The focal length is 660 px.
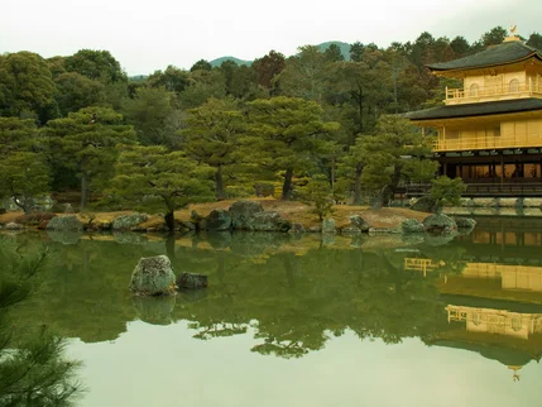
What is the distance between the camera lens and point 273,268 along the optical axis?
13113 mm

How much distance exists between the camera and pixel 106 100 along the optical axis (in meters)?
37.3

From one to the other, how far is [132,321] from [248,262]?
5486 millimetres

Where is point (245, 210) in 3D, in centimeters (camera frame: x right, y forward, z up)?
(-82, 2183, -23)

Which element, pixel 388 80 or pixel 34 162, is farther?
pixel 388 80

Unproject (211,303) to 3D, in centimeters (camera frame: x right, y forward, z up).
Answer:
(-87, 984, -148)

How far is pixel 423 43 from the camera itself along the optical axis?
65537 millimetres

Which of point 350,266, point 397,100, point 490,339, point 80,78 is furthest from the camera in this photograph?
point 397,100

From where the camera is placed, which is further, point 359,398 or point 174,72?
point 174,72

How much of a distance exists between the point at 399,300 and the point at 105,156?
1754 cm

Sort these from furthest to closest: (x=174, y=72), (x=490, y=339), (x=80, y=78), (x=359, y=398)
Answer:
(x=174, y=72), (x=80, y=78), (x=490, y=339), (x=359, y=398)

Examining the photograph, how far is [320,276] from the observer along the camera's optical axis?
39.6 ft

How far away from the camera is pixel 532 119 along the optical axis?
29853 millimetres

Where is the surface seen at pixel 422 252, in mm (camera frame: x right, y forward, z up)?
(3506, 15197, -1126)

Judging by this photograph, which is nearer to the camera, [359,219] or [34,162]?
[359,219]

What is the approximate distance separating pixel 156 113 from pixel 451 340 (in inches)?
1231

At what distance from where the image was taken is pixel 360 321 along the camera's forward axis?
8.47m

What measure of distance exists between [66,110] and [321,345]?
3207cm

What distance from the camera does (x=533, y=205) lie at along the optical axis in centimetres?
2829

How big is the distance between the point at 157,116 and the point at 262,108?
15485mm

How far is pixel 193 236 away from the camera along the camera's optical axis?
65.9ft

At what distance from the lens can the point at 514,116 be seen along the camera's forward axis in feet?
98.7

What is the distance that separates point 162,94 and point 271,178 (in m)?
16.5
